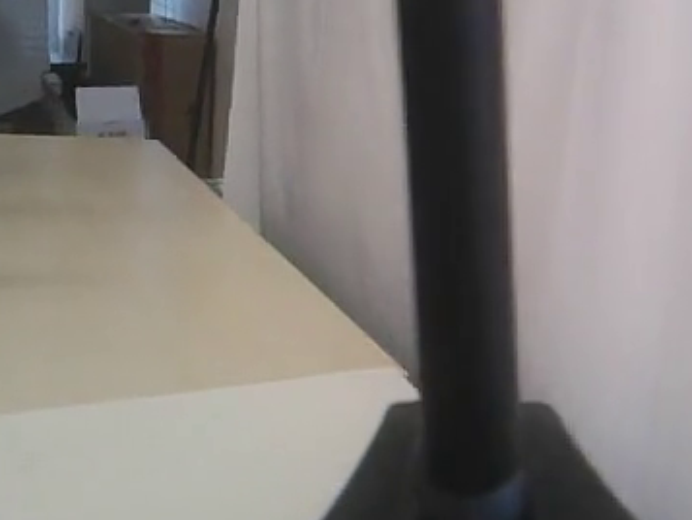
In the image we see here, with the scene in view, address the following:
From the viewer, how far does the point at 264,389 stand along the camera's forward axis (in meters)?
1.189

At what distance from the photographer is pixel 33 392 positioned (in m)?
1.151

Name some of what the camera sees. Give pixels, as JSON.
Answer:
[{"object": "brush", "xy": [450, 146]}]

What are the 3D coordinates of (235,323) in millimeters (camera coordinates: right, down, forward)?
(-155, 89, 1387)

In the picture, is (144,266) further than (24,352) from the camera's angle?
Yes

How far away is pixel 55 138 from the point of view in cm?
245.8

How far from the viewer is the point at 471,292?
0.273ft

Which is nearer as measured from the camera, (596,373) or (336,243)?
(596,373)

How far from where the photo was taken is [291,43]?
1875 mm

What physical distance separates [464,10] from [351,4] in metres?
1.555

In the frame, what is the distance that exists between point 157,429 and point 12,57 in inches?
132.89

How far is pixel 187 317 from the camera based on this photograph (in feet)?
4.589

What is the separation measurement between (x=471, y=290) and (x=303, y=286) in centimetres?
147.6

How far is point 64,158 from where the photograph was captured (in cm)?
228.0

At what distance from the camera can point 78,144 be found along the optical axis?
95.48 inches

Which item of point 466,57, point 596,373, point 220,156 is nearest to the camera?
point 466,57

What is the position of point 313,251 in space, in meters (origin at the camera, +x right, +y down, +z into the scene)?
(-0.061, -0.017, 1.813)

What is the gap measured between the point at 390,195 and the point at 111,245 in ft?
1.687
